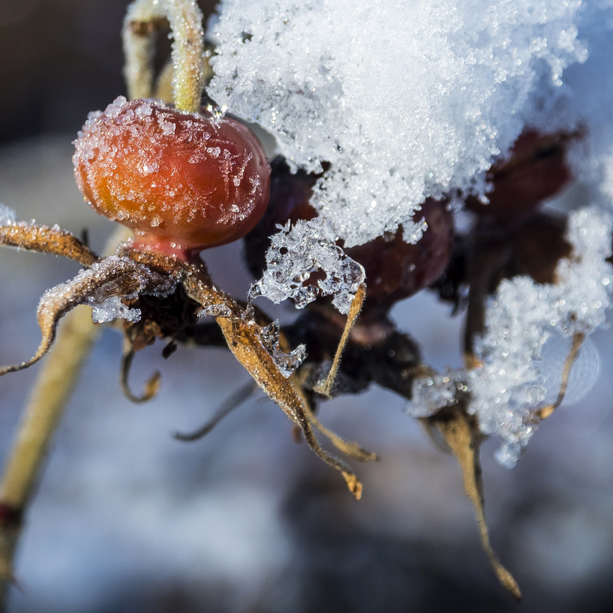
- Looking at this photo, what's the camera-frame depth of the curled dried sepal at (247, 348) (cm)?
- 7.3 centimetres.
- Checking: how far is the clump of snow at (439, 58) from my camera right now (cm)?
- 7.2 centimetres.
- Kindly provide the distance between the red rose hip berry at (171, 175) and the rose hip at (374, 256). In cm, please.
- 2.2 centimetres.
